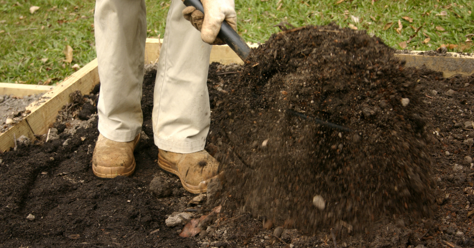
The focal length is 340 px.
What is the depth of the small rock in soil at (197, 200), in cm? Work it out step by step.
Edge pixels: (187, 205), (206, 195)
Physical span ≈ 14.2 cm
Span in pixels = √((206 − 187)² + (205 − 195)²) = 21 px
Distance = focal length × physical span ÷ span in pixels = 340 × 14.2 ÷ 21 = 229.9 cm
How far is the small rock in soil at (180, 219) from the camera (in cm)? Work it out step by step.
Edge pixels: (165, 223), (191, 215)
Physical span ≈ 16.4 cm
Span in pixels = √((191 − 165)² + (223 − 215)²) = 27 px
Distance = focal length × physical span ÷ span in pixels = 340 × 16.4 ÷ 27 = 206.5 cm
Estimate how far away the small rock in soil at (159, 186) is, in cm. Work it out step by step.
Edge pixels: (149, 187), (170, 187)
Physical span ≈ 14.4 cm
Span in pixels = 170 − 149 = 21 px
Distance = focal length × physical span ÷ span in pixels = 340 × 14.4 ÷ 21 = 233.1 cm
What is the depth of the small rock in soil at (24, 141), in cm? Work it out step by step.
Edge pixels: (16, 140), (31, 140)
Physical span ≈ 10.9 cm
Span in pixels = 31 − 16 = 15 px
Distance = focal length × physical span ÷ span in pixels = 340 × 10.9 ÷ 15 = 247.1 cm
